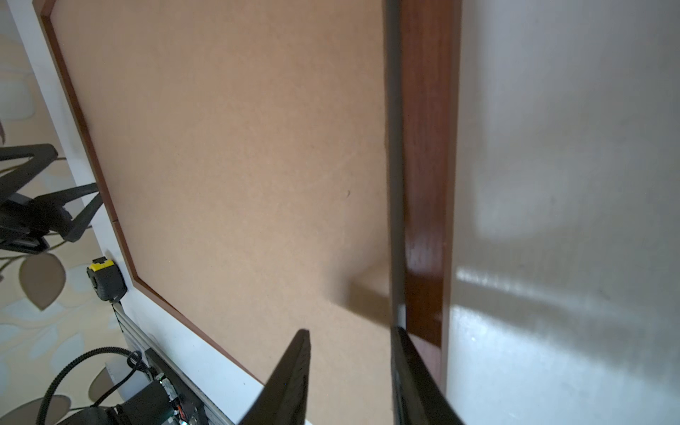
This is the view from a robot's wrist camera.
The actual distance between the surface at x=153, y=371 and the surface at x=207, y=276 is close to 17 inches.
In this image, the surface at x=207, y=276 is behind the surface at x=543, y=224 by roughly 4 inches.
Measured in 3D, the distance from the surface at x=571, y=353 to the surface at x=543, y=224 is 2 inches.
The straight-line distance between the surface at x=285, y=339 and the surface at x=298, y=183 is 4 inches.
From the lens, the surface at x=153, y=371 is about 17 inches away.
Along the camera's viewing axis, the surface at x=571, y=353 is 3 inches out.
The camera sees the surface at x=298, y=183 at a depth of 4 inches.
The camera is separated from the surface at x=285, y=339 by 6 inches.
